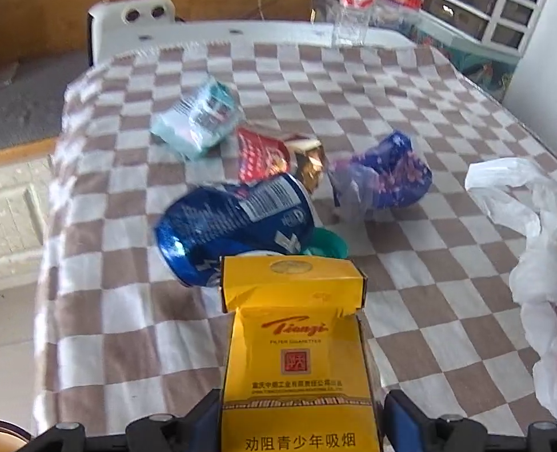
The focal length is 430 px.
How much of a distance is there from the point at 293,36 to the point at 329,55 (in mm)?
164

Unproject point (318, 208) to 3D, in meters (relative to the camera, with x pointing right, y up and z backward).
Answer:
(0.036, 0.016, -0.389)

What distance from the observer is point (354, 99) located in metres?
0.587

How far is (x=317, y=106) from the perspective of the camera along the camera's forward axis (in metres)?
0.551

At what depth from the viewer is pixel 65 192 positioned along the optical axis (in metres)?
0.383

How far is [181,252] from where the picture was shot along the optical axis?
0.889 feet

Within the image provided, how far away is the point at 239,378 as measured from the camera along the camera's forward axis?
13.4 cm

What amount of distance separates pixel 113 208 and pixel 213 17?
1.239 metres

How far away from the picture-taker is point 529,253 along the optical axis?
7.77 inches

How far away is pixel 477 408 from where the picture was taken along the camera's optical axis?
0.820ft

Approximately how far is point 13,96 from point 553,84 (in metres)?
1.570

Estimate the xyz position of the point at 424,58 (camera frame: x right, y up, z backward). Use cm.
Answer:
(26.4, 32.5, -72.9)

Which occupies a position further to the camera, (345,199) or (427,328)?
(345,199)

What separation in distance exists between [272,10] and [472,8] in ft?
2.230

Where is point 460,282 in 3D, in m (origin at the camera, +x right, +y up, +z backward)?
(0.156, -0.045, -0.341)

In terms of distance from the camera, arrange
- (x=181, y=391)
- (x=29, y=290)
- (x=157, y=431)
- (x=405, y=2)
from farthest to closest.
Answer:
1. (x=405, y=2)
2. (x=29, y=290)
3. (x=181, y=391)
4. (x=157, y=431)

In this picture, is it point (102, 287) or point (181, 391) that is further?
point (102, 287)

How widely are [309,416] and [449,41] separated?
1264mm

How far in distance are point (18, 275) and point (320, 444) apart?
1.299 metres

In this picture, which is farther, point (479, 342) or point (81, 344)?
point (479, 342)

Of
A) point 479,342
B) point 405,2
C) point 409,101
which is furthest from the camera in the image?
point 405,2

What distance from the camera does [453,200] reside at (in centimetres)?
43.3

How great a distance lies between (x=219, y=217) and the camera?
27.8 cm
